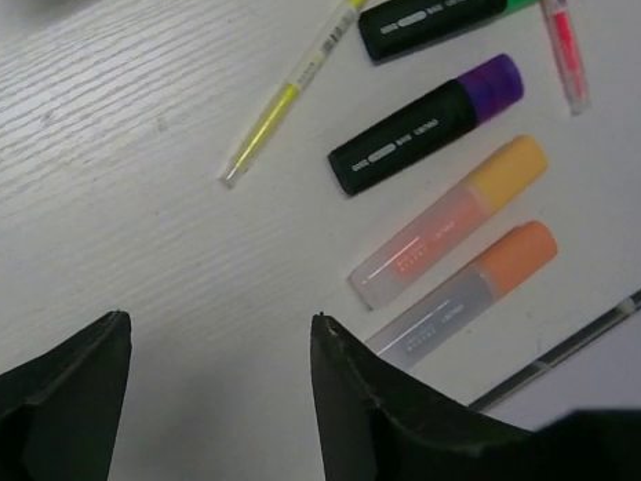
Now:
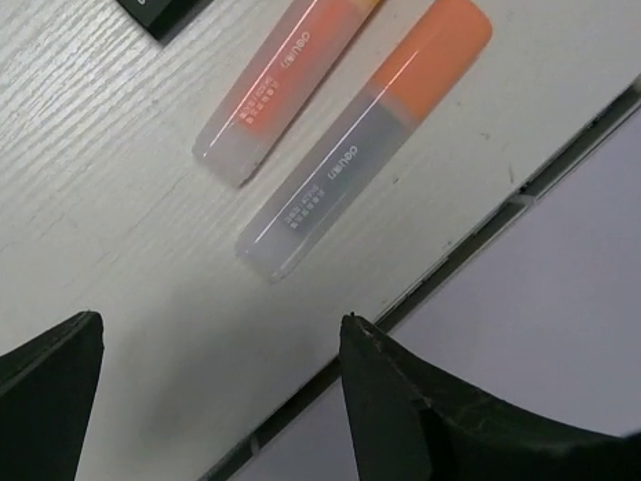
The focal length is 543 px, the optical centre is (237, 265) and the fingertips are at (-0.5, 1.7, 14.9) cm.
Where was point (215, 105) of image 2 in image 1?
[374, 249]
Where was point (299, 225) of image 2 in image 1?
[413, 349]
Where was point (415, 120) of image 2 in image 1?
[499, 294]
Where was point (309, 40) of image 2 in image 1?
[453, 227]
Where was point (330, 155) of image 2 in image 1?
[444, 305]
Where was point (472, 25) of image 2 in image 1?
[546, 244]
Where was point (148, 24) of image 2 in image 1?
[348, 183]
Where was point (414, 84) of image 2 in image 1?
[505, 271]
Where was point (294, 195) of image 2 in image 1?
[413, 326]
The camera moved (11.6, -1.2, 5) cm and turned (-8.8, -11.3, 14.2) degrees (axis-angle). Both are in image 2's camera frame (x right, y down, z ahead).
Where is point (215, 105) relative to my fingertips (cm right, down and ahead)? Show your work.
Match in image 1: (374, 249)
Lens distortion: small
With the camera's turn undone = (374, 249) rotated by (8.8, 11.3, -14.2) degrees = (479, 110)
Disparity in x = 479 - 215 = 264 px
Pixels from centre = 479 - 237 = 242 px
Depth = (focal length * move right - pixels from centre * move ahead) / disparity = (543 * 11.6 - 242 * 5) / 264 = (6298.8 - 1210) / 264 = 5088.8 / 264 = 19.3 cm
Right of the camera = (x - centre x) * depth / focal length = (215 - 237) * 19.3 / 543 = -0.8 cm
Down from the camera = (y - centre y) * depth / focal length = (105 - 265) * 19.3 / 543 = -5.7 cm
From the fingertips = (right, down, depth) - fingertips = (-0.8, -5.7, 19.3) - (-0.5, 1.7, 14.9) = (-0.3, -7.4, 4.4) cm
Would closing now pinch that exact spot? no
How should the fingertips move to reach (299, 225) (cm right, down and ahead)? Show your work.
Match in image 1: (413, 349)
Lens distortion: small
With the camera's turn undone = (413, 349) rotated by (8.8, 11.3, -14.2) degrees = (545, 206)
Disparity in x = 545 - 299 = 246 px
Pixels from centre = 545 - 237 = 308 px
Depth = (focal length * move right - pixels from centre * move ahead) / disparity = (543 * 11.6 - 308 * 5) / 246 = (6298.8 - 1540) / 246 = 4758.8 / 246 = 19.3 cm
Right of the camera = (x - centre x) * depth / focal length = (299 - 237) * 19.3 / 543 = 2.2 cm
Down from the camera = (y - centre y) * depth / focal length = (225 - 265) * 19.3 / 543 = -1.4 cm
From the fingertips = (right, down, depth) - fingertips = (2.2, -1.4, 19.3) - (-0.5, 1.7, 14.9) = (2.7, -3.1, 4.4) cm
Would closing now pinch that exact spot? no
